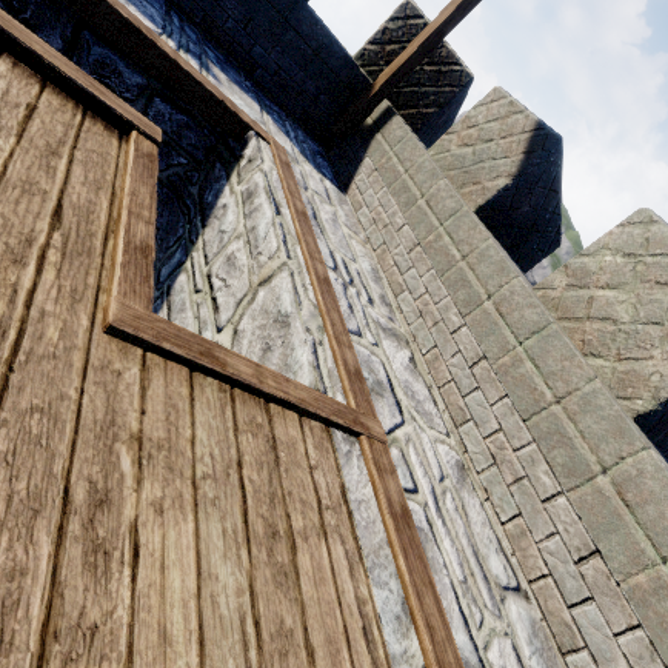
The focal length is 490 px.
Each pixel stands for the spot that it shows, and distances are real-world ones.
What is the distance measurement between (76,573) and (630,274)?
369cm

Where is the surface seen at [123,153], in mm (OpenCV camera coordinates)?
(-1053, -907, 2550)

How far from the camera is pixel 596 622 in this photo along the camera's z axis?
252cm

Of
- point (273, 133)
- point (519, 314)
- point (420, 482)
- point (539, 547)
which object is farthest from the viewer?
point (273, 133)

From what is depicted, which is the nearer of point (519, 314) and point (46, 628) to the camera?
point (46, 628)

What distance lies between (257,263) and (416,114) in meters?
4.23

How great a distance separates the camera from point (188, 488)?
1.51 metres

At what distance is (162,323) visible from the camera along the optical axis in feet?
5.99

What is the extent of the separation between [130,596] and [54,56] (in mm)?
2492

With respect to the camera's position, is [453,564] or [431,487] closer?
[453,564]

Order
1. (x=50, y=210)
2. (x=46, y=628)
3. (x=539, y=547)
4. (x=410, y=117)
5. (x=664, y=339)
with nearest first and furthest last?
(x=46, y=628)
(x=50, y=210)
(x=539, y=547)
(x=664, y=339)
(x=410, y=117)

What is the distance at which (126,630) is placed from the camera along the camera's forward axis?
113 centimetres

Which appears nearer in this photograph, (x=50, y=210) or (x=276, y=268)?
(x=50, y=210)

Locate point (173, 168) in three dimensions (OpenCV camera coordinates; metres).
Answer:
(-1.59, -1.64, 5.01)

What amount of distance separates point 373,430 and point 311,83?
203 inches

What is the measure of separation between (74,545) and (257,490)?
2.15ft

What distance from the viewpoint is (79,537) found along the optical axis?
118 cm

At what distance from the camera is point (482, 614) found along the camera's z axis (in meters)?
2.29

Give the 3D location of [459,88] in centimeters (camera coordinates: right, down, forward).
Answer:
(162, -314, 636)

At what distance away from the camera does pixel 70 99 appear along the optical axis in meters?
2.49

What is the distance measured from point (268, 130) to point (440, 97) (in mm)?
2640

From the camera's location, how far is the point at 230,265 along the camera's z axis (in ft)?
12.6

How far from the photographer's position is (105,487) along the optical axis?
1.32 metres
